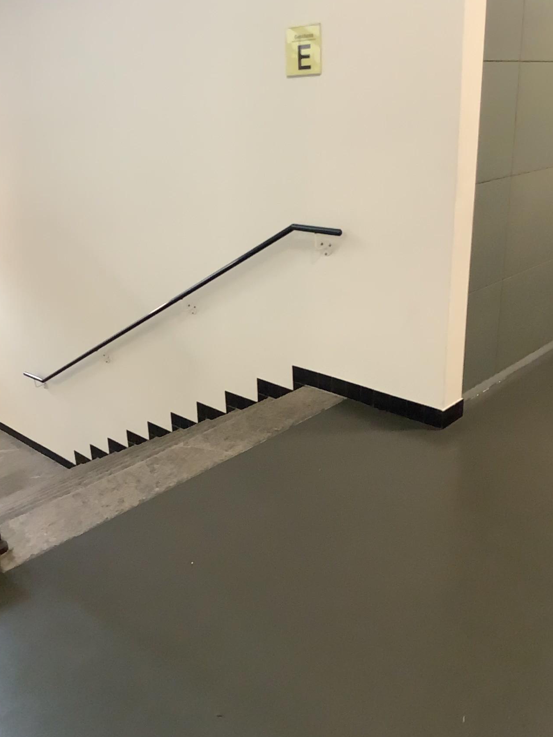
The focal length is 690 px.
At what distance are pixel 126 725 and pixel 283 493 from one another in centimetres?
118

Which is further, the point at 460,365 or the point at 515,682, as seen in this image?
the point at 460,365

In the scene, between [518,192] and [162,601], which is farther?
[518,192]

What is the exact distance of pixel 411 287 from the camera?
10.6 feet

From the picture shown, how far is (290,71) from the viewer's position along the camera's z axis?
10.9ft

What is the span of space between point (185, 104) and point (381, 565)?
2.80 metres

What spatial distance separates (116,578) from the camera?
7.61 feet

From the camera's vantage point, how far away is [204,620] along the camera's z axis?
2116 millimetres

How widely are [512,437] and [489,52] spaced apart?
1.69 metres

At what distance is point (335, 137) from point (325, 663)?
232cm

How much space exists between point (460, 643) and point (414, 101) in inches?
83.9

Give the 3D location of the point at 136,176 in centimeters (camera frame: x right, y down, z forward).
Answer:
(-89, -122, 440)

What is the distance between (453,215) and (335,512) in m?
1.35

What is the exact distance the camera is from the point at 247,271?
3979mm

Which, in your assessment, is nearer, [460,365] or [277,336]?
[460,365]

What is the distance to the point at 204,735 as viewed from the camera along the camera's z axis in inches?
68.3

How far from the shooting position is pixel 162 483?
2.91 meters

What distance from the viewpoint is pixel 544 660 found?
6.33 feet

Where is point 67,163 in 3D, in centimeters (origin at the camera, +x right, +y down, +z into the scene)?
(-147, -144, 486)

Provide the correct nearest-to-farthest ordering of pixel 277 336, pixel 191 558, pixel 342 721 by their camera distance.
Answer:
pixel 342 721
pixel 191 558
pixel 277 336

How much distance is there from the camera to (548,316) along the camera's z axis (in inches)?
157

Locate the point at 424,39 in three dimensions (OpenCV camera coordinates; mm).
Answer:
(599, -1339, 2812)

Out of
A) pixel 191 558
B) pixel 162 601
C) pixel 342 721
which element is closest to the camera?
pixel 342 721
